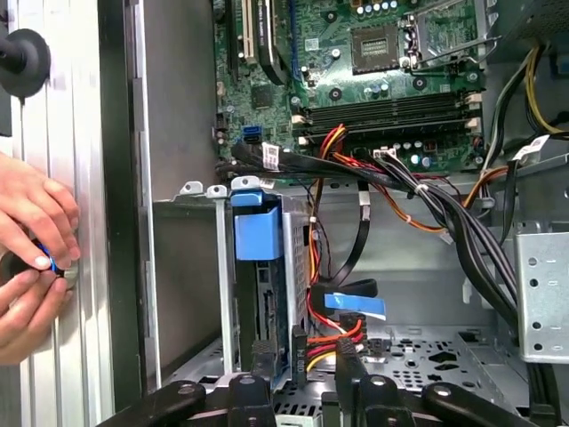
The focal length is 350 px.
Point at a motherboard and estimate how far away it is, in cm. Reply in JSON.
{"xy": [389, 70], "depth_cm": 31.8}
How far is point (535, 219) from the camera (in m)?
0.216
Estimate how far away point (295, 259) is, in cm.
21.9
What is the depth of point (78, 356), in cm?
41.9
